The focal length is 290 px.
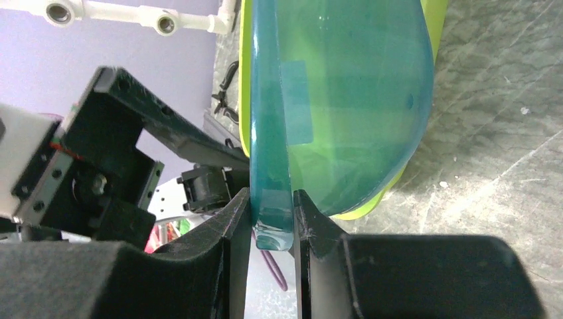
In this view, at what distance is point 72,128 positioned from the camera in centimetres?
17.0

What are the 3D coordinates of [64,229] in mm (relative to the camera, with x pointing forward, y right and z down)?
(178, -139, 45)

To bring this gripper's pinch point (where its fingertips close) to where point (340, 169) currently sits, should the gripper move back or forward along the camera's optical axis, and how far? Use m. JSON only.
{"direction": "forward", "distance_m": 0.020}

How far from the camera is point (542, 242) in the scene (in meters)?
0.23

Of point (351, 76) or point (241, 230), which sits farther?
point (351, 76)

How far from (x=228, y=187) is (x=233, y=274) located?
17.00 inches

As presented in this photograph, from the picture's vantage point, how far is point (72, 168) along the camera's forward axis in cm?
17.8

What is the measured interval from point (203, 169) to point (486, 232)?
400 millimetres

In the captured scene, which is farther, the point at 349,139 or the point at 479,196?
the point at 479,196

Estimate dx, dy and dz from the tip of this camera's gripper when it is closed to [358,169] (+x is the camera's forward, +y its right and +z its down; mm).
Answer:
(25, 49, -12)

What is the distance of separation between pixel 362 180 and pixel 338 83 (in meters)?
0.06

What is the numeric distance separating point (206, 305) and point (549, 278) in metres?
0.30

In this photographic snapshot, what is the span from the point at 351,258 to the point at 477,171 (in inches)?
11.28

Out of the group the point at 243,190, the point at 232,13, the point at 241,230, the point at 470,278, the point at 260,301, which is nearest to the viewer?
the point at 470,278

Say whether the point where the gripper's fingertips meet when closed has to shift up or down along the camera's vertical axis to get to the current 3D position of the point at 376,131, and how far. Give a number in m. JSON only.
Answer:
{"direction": "up", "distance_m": 0.035}

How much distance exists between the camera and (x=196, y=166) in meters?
0.50

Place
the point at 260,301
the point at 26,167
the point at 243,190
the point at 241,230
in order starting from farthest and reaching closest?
the point at 260,301
the point at 26,167
the point at 243,190
the point at 241,230

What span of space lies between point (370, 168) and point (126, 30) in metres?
0.62

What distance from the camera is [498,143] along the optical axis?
0.823 feet

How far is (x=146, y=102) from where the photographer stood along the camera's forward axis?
0.20 m

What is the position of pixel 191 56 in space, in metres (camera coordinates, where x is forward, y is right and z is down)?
(0.680, -0.226, -0.241)

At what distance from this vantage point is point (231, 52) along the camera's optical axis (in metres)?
0.62

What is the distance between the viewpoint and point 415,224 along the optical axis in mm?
324

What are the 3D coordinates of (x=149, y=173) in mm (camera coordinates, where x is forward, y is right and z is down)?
(236, -113, 12)

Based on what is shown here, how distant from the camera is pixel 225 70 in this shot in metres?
0.66

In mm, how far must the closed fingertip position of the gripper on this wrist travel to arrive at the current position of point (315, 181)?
26

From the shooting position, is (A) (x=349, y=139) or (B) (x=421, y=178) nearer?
(A) (x=349, y=139)
